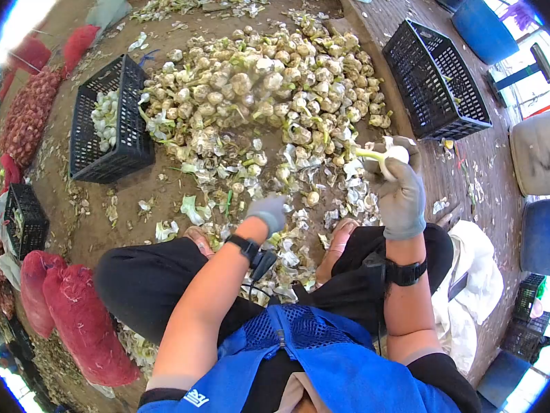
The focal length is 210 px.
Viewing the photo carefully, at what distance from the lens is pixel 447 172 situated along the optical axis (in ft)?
2.107

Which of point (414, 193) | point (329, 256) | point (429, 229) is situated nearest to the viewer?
point (414, 193)

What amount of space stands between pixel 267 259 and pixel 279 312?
4.29 inches

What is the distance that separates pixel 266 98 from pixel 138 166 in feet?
1.765

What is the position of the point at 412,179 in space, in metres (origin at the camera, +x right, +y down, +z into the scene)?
(0.167, -0.033, 0.216)

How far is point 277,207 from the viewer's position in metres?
0.476

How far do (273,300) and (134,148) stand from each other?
62.5 cm

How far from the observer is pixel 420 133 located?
0.611 m

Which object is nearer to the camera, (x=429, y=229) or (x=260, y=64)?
(x=429, y=229)

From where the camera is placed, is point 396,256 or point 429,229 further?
point 429,229

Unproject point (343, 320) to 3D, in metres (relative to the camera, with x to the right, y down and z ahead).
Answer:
(0.128, 0.213, 0.340)

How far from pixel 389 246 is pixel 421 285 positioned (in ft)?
0.274

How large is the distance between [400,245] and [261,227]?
26.0 cm

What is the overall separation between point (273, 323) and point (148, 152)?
2.376 ft

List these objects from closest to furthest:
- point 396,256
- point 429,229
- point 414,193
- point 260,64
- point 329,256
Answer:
1. point 414,193
2. point 396,256
3. point 429,229
4. point 260,64
5. point 329,256

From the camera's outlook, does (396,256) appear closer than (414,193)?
No

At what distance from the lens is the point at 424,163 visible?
0.635 meters

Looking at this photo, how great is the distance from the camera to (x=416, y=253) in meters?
0.243

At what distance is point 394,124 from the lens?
0.700m

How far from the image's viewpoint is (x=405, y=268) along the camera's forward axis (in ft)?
0.828

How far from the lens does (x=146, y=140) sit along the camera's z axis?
26.23 inches

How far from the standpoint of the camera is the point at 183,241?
58.8 centimetres

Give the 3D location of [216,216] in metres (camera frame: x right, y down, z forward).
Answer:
(-0.204, 0.036, 0.710)
